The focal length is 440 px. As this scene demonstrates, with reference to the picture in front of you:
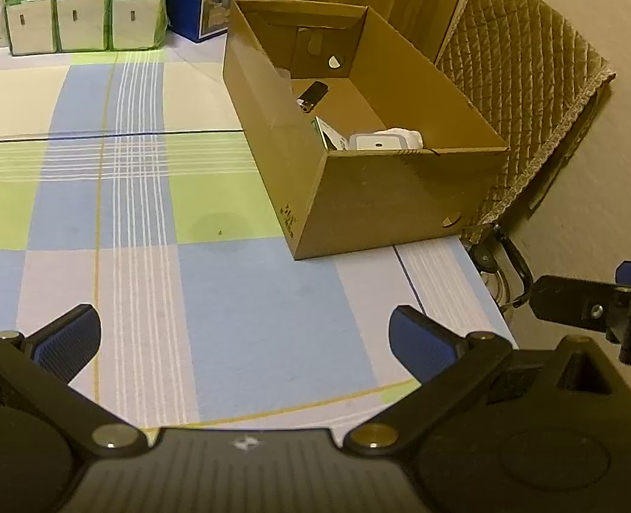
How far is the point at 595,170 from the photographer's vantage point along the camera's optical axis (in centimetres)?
75.8

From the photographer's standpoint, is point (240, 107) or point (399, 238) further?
point (240, 107)

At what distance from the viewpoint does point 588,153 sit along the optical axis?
2.510 ft

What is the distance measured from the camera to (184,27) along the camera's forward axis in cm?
63.8

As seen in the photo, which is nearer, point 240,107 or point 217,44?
point 240,107

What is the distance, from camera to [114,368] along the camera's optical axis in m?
0.311

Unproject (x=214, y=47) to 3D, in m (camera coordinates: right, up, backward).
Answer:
(-0.157, 0.337, -0.648)

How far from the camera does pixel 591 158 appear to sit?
29.97 inches

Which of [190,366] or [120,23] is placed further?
[120,23]

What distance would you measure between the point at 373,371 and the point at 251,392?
4.16 inches

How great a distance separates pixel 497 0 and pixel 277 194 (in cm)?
76.9

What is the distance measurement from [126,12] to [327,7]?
0.301 meters

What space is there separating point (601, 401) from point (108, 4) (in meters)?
0.693

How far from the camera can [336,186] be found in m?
0.358

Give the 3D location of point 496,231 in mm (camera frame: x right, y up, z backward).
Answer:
(327, 36, -748)

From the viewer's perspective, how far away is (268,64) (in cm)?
40.6

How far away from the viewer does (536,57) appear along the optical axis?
0.763 meters

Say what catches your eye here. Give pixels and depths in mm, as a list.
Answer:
- bench (115,204): 412 mm
- open cardboard box (382,198): 392 mm
- checked tablecloth (20,204): 376 mm
